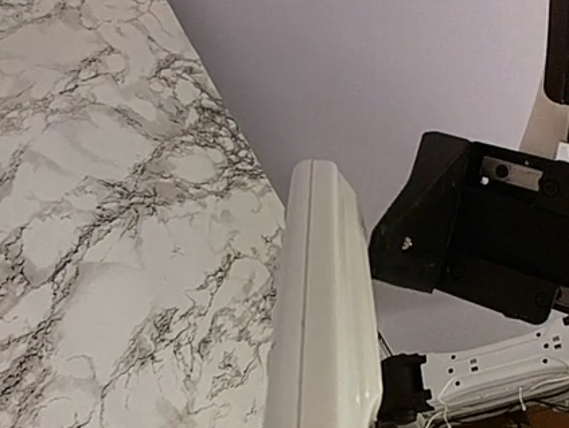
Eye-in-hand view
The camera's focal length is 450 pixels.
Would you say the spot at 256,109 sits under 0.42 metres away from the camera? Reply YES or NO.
NO
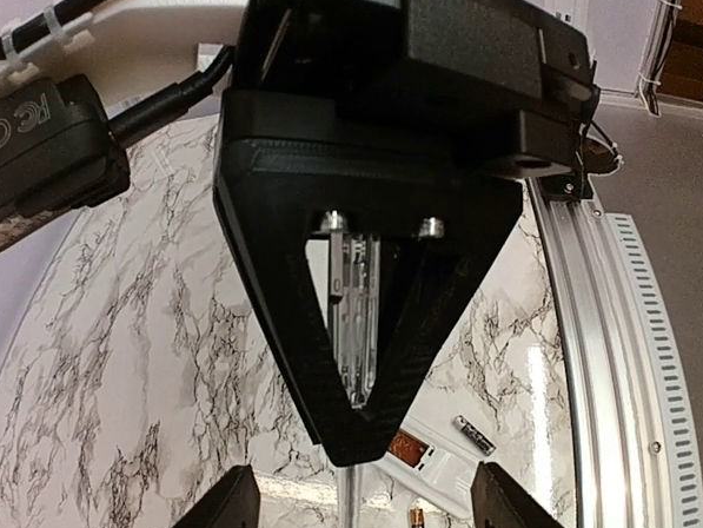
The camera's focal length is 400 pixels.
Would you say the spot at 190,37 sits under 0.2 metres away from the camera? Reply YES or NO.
YES
